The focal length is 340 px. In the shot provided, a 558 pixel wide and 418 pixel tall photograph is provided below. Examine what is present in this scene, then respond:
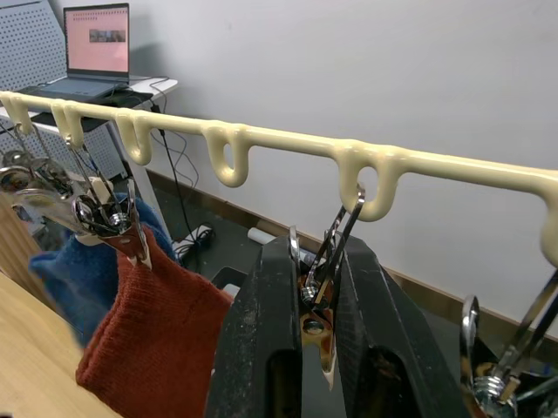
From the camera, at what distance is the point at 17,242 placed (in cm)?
43.3

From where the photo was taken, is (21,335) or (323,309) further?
(21,335)

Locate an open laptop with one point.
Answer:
(91,44)

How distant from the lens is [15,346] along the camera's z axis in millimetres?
352

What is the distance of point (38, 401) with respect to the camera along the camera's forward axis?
0.30 meters

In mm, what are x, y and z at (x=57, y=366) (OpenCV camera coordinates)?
(-217, 157, 329)

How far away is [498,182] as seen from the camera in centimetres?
7.3

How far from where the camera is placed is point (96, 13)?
3.499ft

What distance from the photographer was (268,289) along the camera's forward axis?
0.07 meters

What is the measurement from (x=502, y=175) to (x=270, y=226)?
122.6cm

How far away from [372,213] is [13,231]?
1.625ft

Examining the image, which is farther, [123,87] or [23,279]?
[123,87]

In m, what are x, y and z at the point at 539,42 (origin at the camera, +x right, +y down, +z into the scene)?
(0.454, -0.285, 0.588)

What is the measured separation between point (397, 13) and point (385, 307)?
0.78 meters

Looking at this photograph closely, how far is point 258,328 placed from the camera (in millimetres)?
64

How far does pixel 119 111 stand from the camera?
108 millimetres

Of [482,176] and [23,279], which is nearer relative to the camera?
[482,176]

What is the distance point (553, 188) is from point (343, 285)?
0.05 m
